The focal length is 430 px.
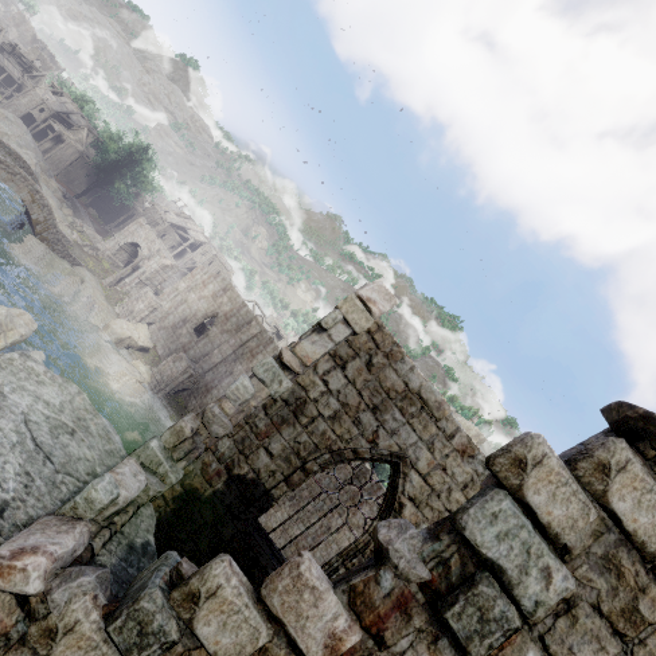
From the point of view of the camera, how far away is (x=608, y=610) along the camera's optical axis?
9.42ft

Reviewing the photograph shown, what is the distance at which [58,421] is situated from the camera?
4.15 meters

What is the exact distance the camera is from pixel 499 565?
2.75 m

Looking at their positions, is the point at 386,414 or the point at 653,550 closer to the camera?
the point at 653,550

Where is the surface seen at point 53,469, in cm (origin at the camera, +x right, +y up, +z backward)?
(-245, -126, -362)

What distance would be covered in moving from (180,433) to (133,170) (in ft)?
212

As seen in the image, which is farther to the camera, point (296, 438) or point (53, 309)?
point (53, 309)

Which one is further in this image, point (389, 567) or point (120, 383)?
point (120, 383)

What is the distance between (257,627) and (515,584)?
1.59 meters

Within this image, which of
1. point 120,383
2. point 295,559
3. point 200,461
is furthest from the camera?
point 120,383

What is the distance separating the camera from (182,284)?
42.8 m

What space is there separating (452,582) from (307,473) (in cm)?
564

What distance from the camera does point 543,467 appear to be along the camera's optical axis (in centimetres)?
283

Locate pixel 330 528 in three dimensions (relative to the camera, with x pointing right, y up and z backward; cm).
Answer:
(0, -1405, -3042)

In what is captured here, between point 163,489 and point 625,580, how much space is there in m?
3.99

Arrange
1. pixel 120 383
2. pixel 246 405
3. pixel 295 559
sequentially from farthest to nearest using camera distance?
pixel 120 383
pixel 246 405
pixel 295 559

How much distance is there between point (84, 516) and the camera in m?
3.20

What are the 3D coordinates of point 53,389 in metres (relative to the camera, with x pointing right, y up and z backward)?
(-3.00, -0.67, -4.43)

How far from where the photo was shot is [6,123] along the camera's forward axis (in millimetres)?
53306

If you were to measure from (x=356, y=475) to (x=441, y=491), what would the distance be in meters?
24.5

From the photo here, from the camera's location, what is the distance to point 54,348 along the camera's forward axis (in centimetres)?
2771

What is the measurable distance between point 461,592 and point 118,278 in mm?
47756

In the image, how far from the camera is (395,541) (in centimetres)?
276
